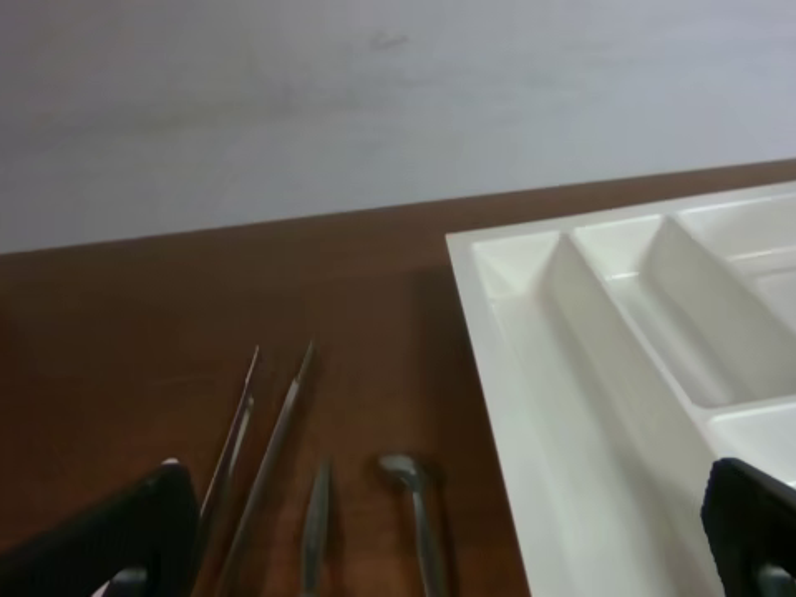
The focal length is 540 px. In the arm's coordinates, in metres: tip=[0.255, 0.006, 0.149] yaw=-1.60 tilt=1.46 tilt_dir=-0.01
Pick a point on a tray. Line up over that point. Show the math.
Tray: pixel (745, 324)
Spot straight below the gripper: below the image
Error right in the image: about 0.166 m
Error up in the image: about 0.209 m
Image right, in the arm's axes = (cos(yaw), sin(yaw)) = (cos(-1.60), sin(-1.60)) = (-0.029, -1.000)
Image up, in the arm's axes = (-sin(yaw), cos(yaw)) = (1.000, -0.029)
Move = error right * image right + error up * image up = 0.166 * (-0.029, -1.000) + 0.209 * (1.000, -0.029) = (0.204, -0.172) m
New position = tip + move = (0.255, 0.006) + (0.204, -0.172) = (0.459, -0.166) m
Distance to move = sqrt(0.204^2 + (-0.172)^2) = 0.267 m
Lined up before moving (within 0.02 m)? 0.267 >= 0.02, so no
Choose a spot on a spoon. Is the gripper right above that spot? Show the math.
Spoon: pixel (398, 465)
Spot straight below the gripper: below the image
Error right in the image: about -0.048 m
Error up in the image: about 0.141 m
Image right, in the arm's axes = (cos(yaw), sin(yaw)) = (cos(-1.60), sin(-1.60)) = (-0.029, -1.000)
Image up, in the arm's axes = (-sin(yaw), cos(yaw)) = (1.000, -0.029)
Move = error right * image right + error up * image up = -0.048 * (-0.029, -1.000) + 0.141 * (1.000, -0.029) = (0.142, 0.044) m
New position = tip + move = (0.255, 0.006) + (0.142, 0.044) = (0.397, 0.050) m
Distance to move = sqrt(0.142^2 + 0.044^2) = 0.149 m
Lined up (within 0.02 m)? 0.149 >= 0.02, so no
